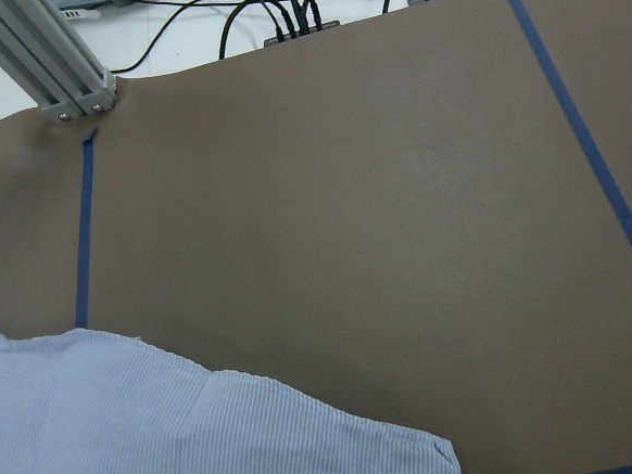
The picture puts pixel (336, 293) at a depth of thirty-five centimetres.
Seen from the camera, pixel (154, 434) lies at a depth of thirty-three centimetres.
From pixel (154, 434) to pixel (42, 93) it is thirty-one centimetres.
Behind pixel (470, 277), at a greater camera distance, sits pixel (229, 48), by thirty centimetres.
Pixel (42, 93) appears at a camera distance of forty-four centimetres.
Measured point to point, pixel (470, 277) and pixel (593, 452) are twelve centimetres apart.
